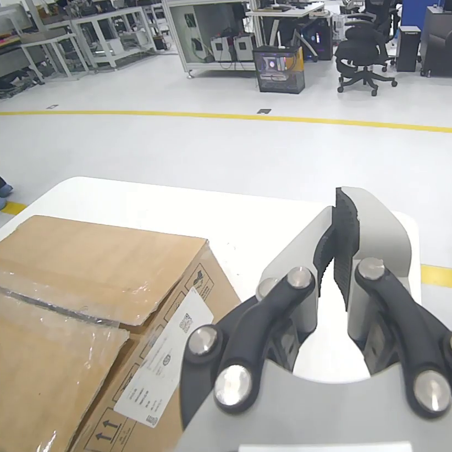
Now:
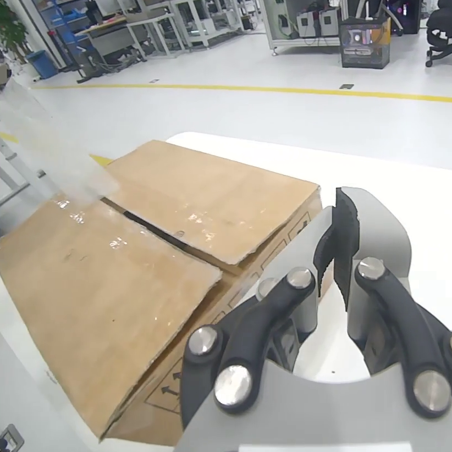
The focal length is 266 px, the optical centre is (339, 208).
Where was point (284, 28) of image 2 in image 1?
[198, 52]
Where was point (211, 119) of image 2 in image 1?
[117, 148]
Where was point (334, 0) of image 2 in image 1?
[248, 26]
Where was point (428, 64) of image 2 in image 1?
[339, 90]
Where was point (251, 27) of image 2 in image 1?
[164, 47]
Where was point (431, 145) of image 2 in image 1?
[342, 166]
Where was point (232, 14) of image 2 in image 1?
[143, 34]
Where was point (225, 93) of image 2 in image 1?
[134, 119]
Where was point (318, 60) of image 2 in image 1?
[235, 84]
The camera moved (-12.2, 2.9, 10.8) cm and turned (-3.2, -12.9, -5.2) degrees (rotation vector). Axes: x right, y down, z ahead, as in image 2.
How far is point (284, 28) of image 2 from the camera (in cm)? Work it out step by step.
Same point in image 1: (198, 52)
Lens distortion: too large to triangulate
Depth ≈ 330.6 cm
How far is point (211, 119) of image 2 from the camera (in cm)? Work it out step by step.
Same point in image 1: (117, 148)
Lens distortion: too large to triangulate
Depth ≈ 231.4 cm
